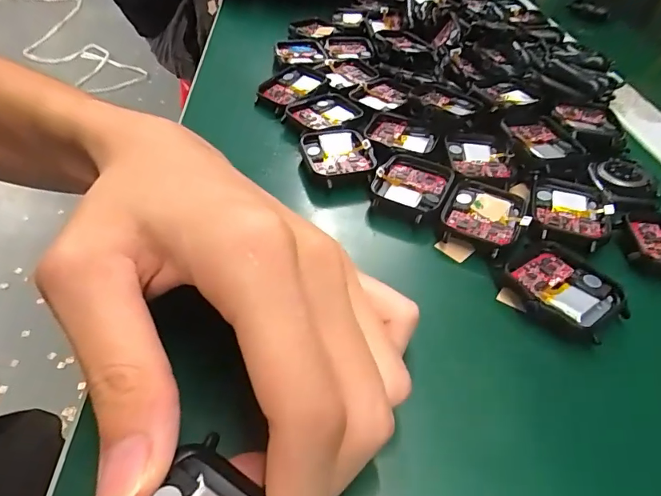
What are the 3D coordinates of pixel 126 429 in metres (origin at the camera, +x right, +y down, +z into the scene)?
(-0.049, 0.043, 0.108)

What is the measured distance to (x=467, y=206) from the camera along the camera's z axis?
226mm

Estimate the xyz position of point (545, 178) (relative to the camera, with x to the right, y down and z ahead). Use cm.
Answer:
(11.4, -3.7, 24.0)

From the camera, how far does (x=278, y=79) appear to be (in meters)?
0.312

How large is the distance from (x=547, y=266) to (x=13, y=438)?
13.14 inches

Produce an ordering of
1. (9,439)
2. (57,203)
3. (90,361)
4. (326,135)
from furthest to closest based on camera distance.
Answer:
(57,203) → (9,439) → (326,135) → (90,361)

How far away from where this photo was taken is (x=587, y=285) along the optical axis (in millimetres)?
191

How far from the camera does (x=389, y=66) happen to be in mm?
322

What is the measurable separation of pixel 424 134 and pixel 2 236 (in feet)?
4.708

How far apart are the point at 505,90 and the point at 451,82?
0.118 ft

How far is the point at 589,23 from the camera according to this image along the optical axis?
486 millimetres

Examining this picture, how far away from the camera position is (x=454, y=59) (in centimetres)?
30.9

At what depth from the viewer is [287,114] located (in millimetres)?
278

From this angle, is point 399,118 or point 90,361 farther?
point 399,118

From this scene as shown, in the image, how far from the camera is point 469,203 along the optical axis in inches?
8.95

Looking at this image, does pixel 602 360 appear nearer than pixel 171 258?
No

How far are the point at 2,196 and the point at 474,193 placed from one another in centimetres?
151.8

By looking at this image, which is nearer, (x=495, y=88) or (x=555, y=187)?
(x=555, y=187)

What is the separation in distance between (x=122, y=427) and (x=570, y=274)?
18.1 cm

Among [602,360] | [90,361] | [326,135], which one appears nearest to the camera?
[90,361]

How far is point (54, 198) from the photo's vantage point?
50.96 inches

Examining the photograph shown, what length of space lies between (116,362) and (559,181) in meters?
0.225

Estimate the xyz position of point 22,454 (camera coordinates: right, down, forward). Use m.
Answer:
(-0.190, 0.128, 0.279)
